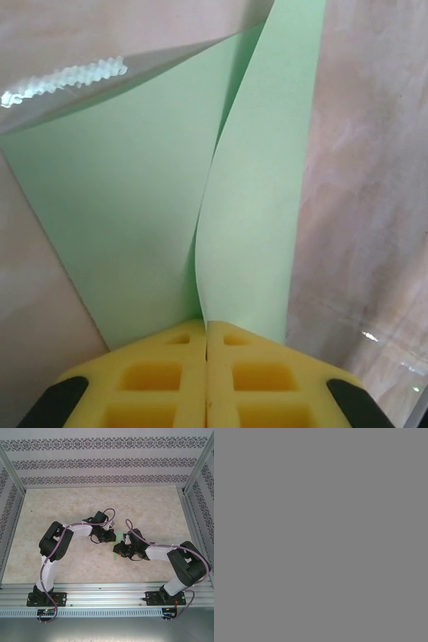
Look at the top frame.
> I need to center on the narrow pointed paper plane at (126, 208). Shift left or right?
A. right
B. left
B.
